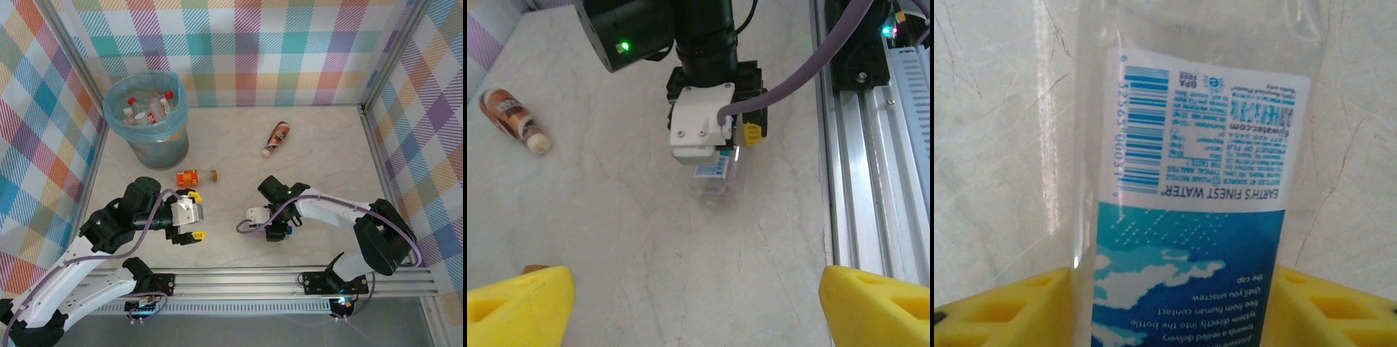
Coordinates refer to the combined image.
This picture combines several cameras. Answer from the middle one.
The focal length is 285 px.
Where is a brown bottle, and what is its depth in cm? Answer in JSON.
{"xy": [510, 119], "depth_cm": 47.4}
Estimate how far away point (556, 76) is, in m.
0.579
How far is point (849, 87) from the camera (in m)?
0.381
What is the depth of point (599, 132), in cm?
47.4
